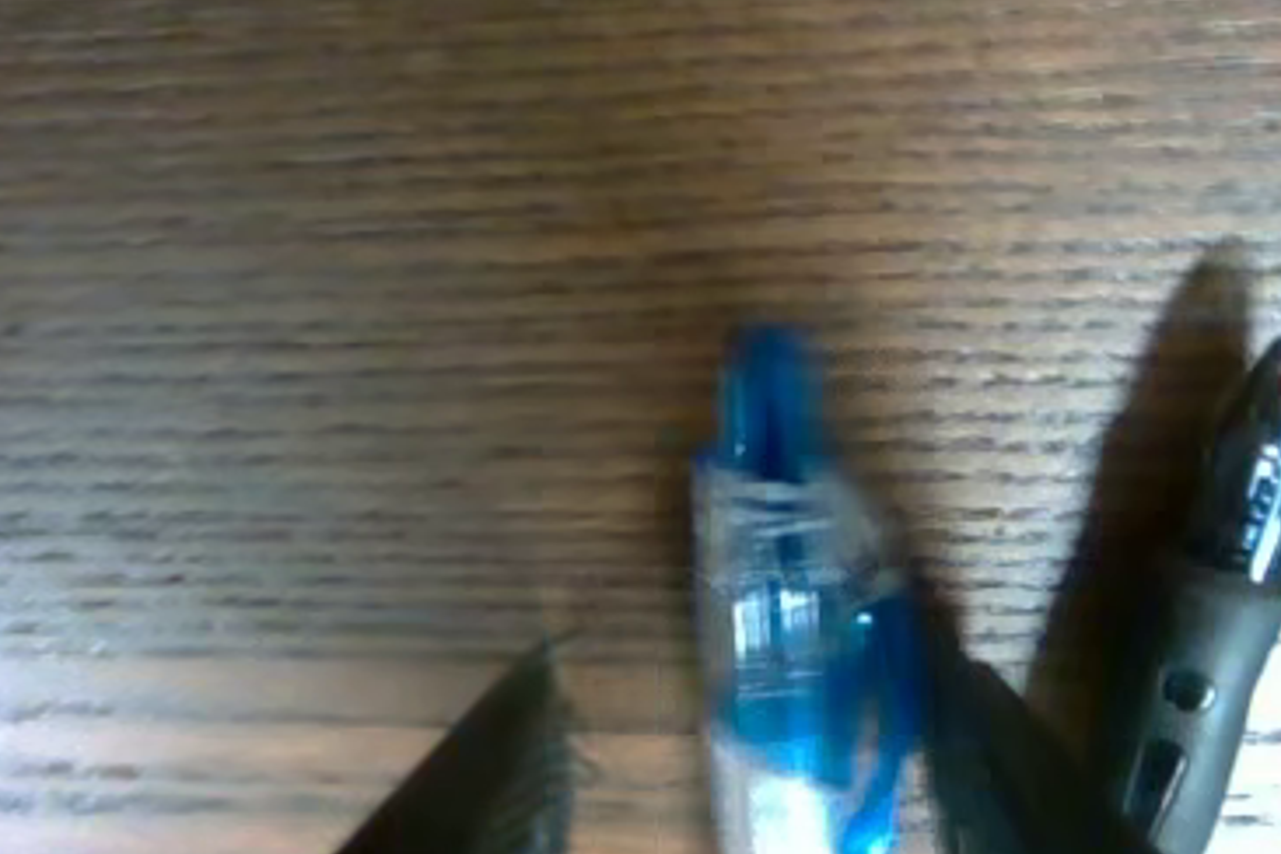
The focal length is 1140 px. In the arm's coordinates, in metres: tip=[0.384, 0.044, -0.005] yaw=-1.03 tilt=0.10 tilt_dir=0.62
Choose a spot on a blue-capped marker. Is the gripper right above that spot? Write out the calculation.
Blue-capped marker: pixel (803, 586)
Going straight down, the gripper lands at: (753, 713)
Error right in the picture ≈ 0.003 m
Error up in the picture ≈ 0.015 m
Picture right, in the arm's axes = (cos(yaw), sin(yaw)) = (cos(-1.03), sin(-1.03)) = (0.515, -0.857)
Picture up, in the arm's axes = (-sin(yaw), cos(yaw)) = (0.857, 0.515)
Move = error right * picture right + error up * picture up = 0.003 * (0.515, -0.857) + 0.015 * (0.857, 0.515) = (0.014, 0.005) m
New position = tip + move = (0.384, 0.044) + (0.014, 0.005) = (0.398, 0.049) m
Length of the move = sqrt(0.014^2 + 0.005^2) = 0.015 m
Lined up (within 0.02 m)? 0.015 < 0.02, so yes
